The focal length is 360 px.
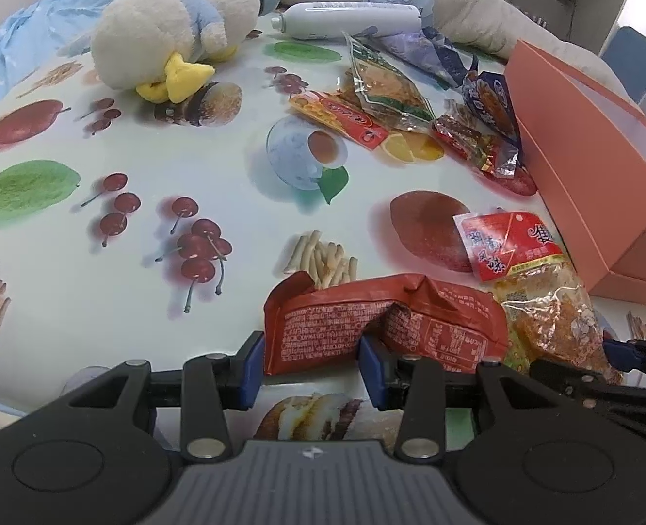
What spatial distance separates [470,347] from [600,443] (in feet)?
0.377

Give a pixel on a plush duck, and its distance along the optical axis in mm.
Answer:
[179, 43], 258 mm

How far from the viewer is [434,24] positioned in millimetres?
607

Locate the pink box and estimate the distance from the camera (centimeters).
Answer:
(606, 184), 24.0 centimeters

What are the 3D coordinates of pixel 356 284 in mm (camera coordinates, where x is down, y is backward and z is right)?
(10, -167, 15)

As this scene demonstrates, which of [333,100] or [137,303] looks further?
[333,100]

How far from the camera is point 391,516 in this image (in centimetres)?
4.4

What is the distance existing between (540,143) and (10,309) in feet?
1.604

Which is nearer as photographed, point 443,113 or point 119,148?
point 119,148

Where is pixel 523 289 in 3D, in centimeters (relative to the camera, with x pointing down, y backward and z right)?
(1.8, -21.5, 13.3)

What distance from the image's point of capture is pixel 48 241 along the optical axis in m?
0.175

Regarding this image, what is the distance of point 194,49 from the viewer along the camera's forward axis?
0.275 metres

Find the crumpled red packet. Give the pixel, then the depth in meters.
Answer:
(382, 319), 0.164 meters

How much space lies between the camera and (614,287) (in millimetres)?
246

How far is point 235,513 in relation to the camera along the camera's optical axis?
44 millimetres

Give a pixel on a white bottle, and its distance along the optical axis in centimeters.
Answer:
(348,18), 44.3 centimeters

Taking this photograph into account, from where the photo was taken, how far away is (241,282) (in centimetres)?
19.3

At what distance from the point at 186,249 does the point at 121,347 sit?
70mm

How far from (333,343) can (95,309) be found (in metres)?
0.122

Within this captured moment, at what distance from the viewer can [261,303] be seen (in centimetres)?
18.6

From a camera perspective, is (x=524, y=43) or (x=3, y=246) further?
(x=524, y=43)
